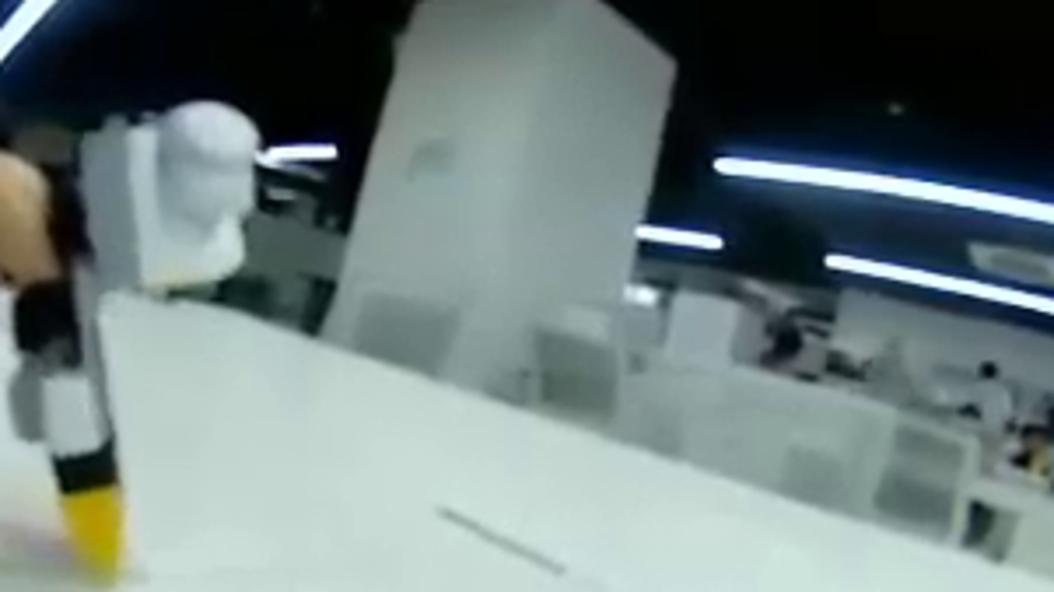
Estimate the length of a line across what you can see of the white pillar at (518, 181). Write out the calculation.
Real size ≈ 139.9 cm
Edges: (375, 146), (643, 213)
Apparent size = sqrt((643 - 375)^2 + (213 - 146)^2) = 276 px
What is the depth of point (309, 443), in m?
0.585
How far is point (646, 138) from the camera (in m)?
3.662
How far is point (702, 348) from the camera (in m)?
2.777
